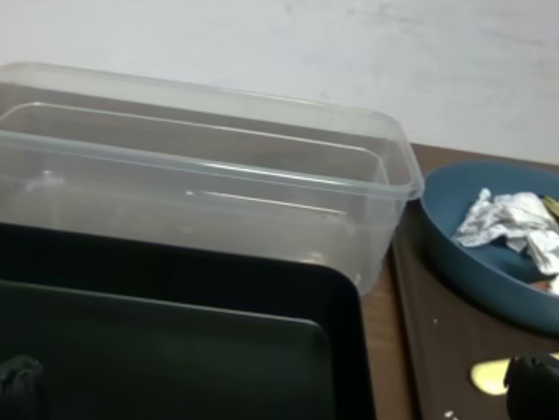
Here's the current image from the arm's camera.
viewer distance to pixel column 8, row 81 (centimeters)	39.1
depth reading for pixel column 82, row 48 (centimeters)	58.9
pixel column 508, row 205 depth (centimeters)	42.3
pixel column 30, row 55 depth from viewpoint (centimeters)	59.6
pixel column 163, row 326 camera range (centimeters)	31.6
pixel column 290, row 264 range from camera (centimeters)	32.3
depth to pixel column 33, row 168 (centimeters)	31.0
